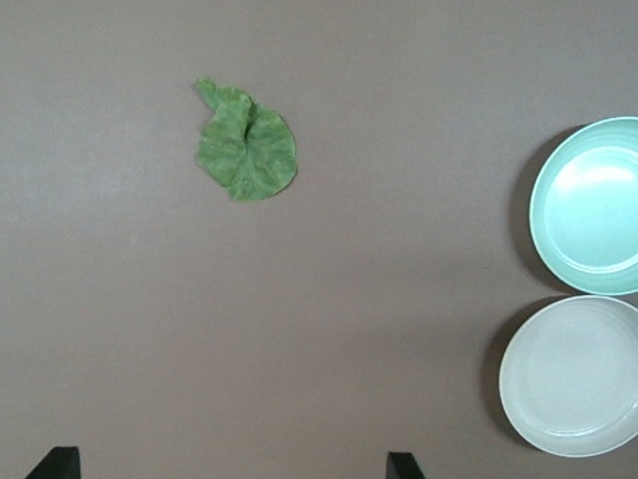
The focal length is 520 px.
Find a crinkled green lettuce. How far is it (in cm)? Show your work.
Pixel: (245, 149)
Edge pixels: (246, 93), (248, 201)
Size in the image = √((248 - 246)² + (201 - 93)²) = 108 px
True size ≈ 11.8 cm
Depth = focal length · true size / size in the image = 520 · 11.8 / 108 = 56.8 cm
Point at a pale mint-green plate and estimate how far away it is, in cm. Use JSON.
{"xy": [615, 203], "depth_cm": 59.2}
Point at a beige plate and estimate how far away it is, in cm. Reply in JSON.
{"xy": [583, 376], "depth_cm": 62.3}
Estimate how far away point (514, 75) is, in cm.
58.2
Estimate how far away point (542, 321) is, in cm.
61.1
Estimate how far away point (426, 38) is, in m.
0.577
